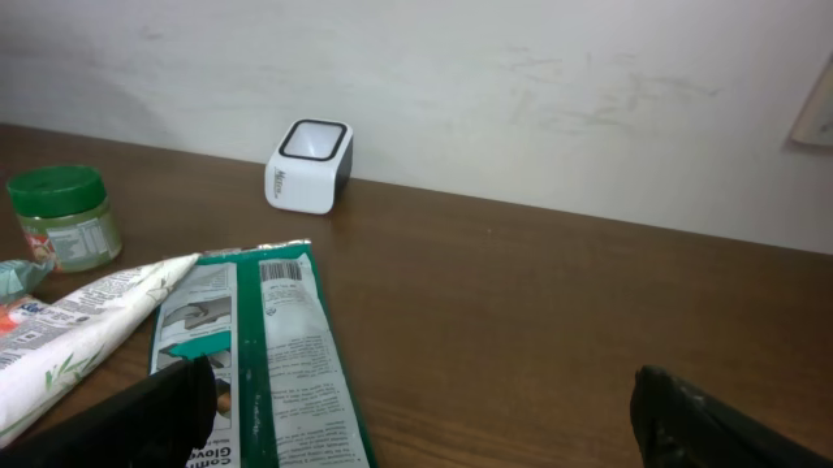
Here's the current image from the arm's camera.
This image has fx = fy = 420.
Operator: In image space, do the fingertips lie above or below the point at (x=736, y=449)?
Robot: above
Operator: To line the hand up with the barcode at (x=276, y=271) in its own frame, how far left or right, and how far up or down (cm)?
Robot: left: 13.1, down: 12.7
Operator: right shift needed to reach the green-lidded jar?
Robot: no
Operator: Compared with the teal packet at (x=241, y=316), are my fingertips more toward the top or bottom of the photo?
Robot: bottom
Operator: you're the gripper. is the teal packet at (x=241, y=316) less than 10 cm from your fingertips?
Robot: no
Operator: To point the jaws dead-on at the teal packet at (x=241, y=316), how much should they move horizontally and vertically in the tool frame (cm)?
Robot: left: 13.9, down: 13.1
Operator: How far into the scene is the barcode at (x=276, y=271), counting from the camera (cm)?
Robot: 39.9
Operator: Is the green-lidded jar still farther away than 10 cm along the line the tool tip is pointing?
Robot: yes
